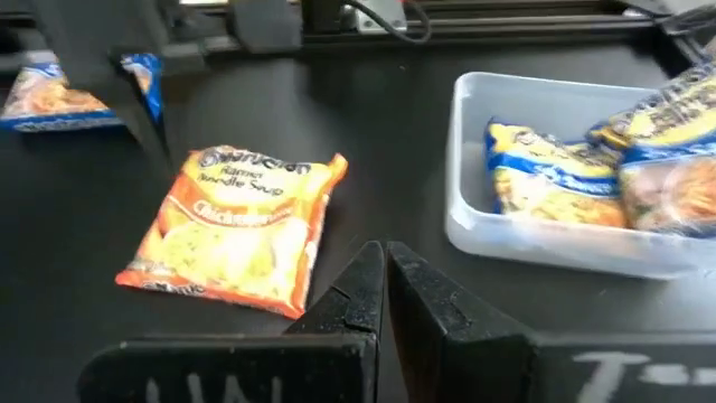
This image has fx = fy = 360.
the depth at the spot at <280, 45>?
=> about 21.3 cm
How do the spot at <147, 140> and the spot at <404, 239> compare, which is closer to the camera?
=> the spot at <147, 140>
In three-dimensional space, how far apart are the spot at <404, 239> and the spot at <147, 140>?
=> about 18.3 cm
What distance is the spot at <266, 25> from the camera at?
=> about 20.8 cm
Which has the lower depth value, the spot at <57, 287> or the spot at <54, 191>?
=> the spot at <57, 287>
